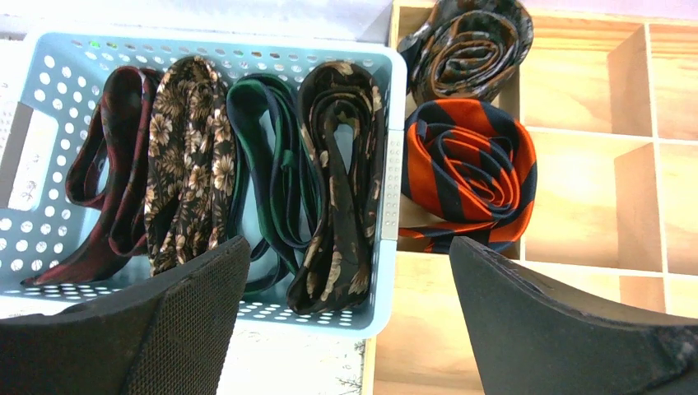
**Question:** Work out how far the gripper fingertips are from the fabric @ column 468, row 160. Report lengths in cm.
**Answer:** Around 18.0 cm.

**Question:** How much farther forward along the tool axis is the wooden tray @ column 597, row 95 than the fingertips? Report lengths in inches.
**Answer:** Around 8.6 in.

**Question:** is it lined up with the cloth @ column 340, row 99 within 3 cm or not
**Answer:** No.

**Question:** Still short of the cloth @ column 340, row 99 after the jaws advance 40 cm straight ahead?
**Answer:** No.

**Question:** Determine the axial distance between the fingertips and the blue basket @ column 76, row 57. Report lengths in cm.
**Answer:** Around 20.0 cm.

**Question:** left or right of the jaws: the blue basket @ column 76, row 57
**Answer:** Left.

